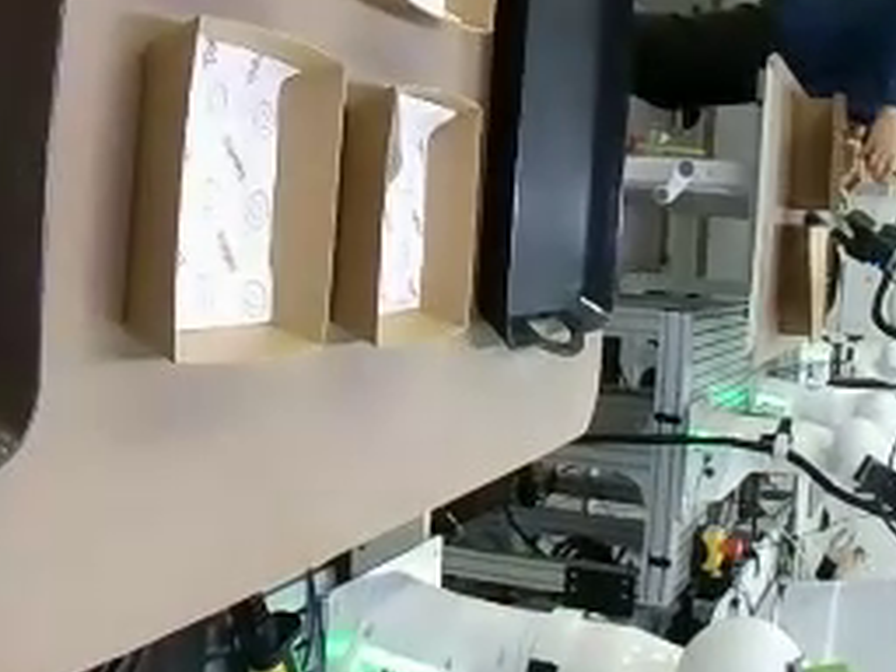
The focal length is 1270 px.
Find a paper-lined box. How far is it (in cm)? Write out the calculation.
Location: (432, 302)
Endpoints: (398, 339), (417, 88)
Size in the image = sqrt((417 - 398)^2 + (339 - 88)^2) = 252 px
True size ≈ 15.3 cm
Depth = focal length * true size / size in the image = 1270 * 15.3 / 252 = 77.1 cm
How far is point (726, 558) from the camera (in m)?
2.888
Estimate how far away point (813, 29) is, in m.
2.411
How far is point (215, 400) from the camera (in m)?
0.597
